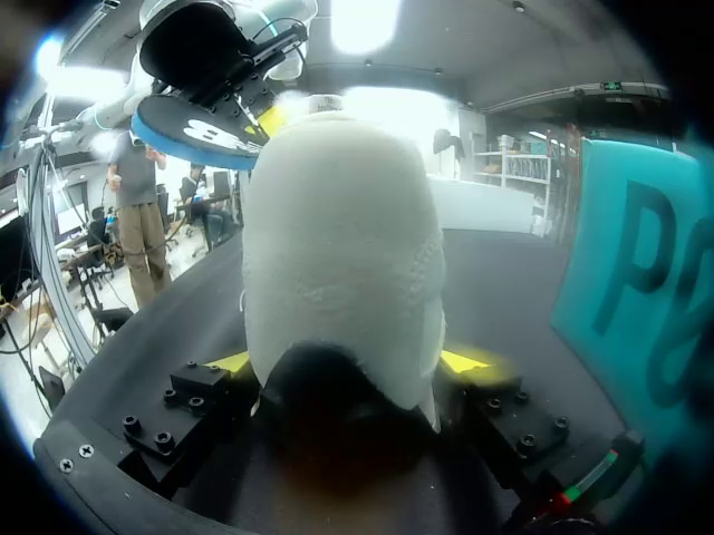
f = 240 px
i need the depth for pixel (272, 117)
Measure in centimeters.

About 13.0cm

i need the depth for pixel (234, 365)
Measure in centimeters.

About 8.2cm

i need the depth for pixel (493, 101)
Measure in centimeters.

About 310.1cm

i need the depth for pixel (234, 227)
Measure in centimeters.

About 194.6cm

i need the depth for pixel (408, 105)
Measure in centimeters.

About 366.9cm

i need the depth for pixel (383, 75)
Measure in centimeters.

About 331.4cm

